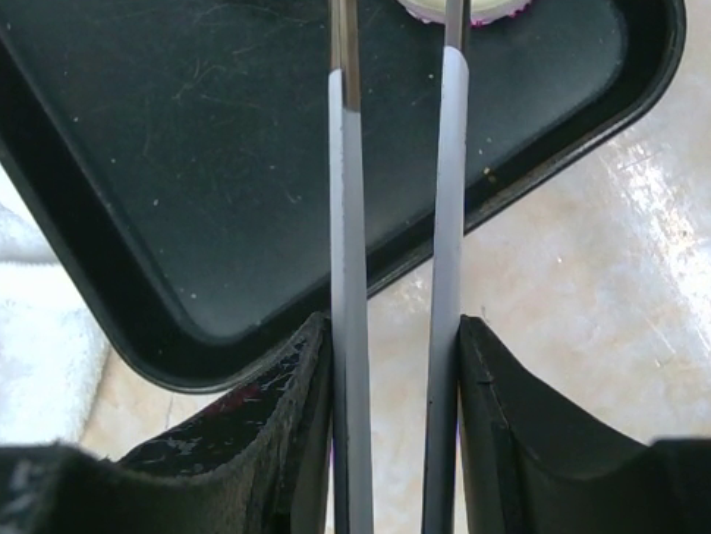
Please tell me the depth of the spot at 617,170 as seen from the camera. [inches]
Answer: The camera is 8.8 inches from the spot at 617,170.
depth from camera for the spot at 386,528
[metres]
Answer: 0.258 metres from the camera.
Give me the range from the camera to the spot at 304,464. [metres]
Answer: About 0.085 metres.
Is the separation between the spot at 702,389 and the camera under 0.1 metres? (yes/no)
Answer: No
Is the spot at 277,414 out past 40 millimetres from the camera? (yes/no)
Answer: Yes
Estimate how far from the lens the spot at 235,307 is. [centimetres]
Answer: It's roughly 26.6 centimetres from the lens.
